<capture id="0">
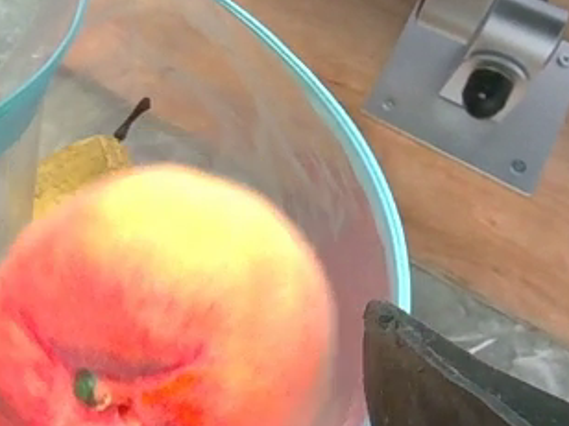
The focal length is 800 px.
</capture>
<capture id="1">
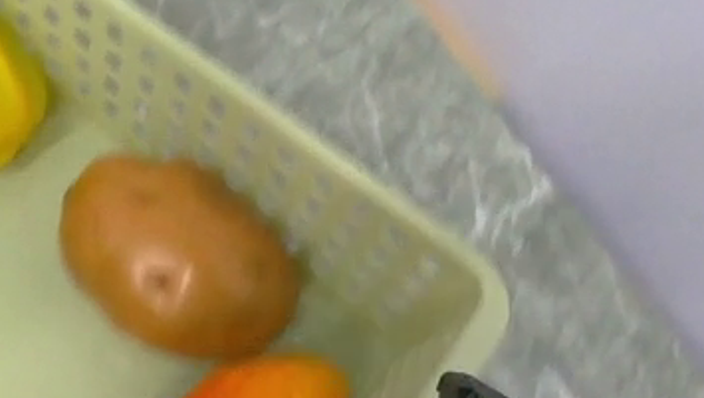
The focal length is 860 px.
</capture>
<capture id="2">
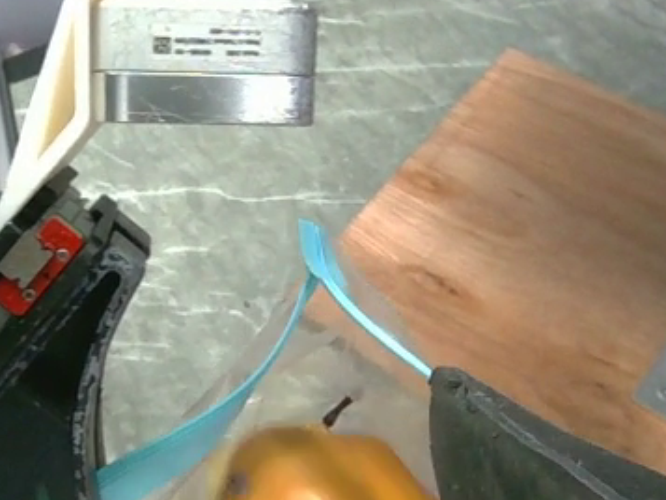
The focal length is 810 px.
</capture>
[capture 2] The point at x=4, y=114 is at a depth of 56.9 cm.
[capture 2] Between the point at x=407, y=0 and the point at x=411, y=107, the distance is 9.5 cm.
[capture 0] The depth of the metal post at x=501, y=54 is 40.6 cm.
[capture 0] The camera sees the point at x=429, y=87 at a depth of 45.4 cm.
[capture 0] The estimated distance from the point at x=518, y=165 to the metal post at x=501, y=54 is 6.9 cm.
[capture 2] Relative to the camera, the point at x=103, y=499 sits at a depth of 18.6 cm.
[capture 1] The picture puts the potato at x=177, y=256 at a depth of 28.1 cm.
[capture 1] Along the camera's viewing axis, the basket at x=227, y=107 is 29.4 cm out.
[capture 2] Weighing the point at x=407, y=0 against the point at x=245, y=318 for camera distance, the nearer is the point at x=245, y=318.
